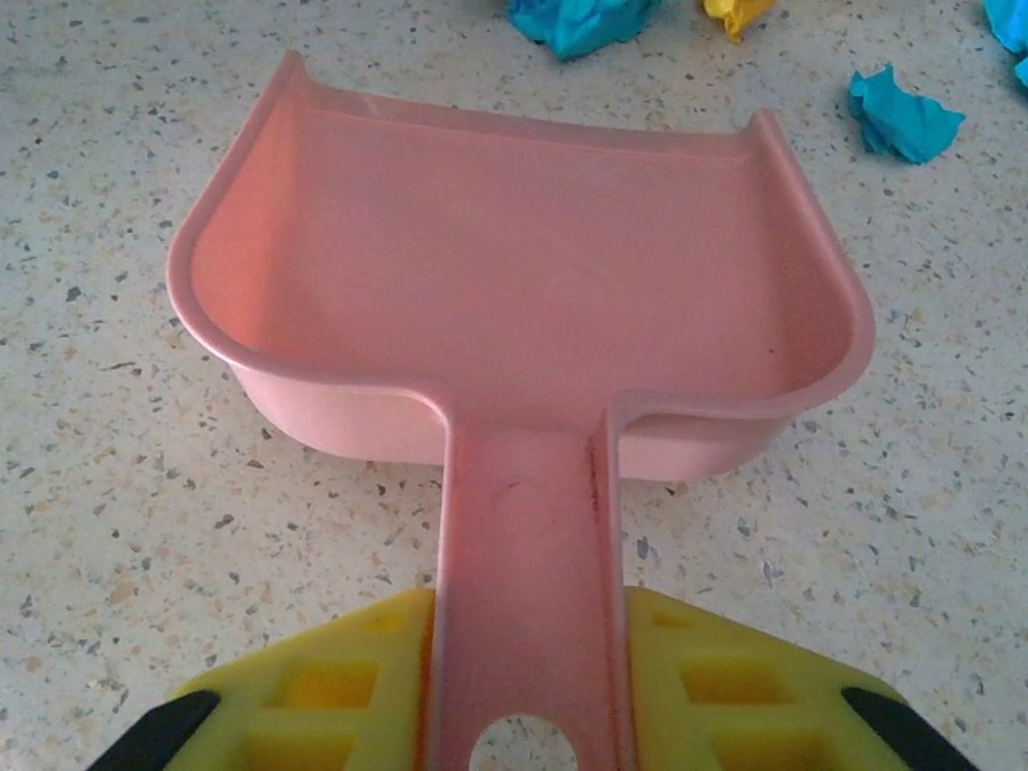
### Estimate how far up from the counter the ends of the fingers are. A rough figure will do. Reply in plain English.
The fingertips are 51 mm off the counter.

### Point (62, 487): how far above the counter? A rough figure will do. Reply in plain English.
Measured up from the counter, point (62, 487) is at 0 mm.

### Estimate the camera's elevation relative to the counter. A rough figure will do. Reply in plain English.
The lens's height over the counter is 149 mm.

